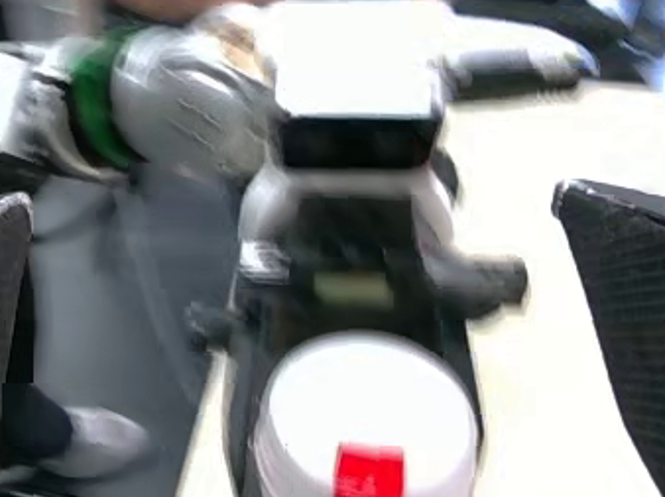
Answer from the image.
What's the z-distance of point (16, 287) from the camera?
97 millimeters
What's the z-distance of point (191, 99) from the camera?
305 millimeters
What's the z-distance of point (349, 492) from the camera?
129 millimeters
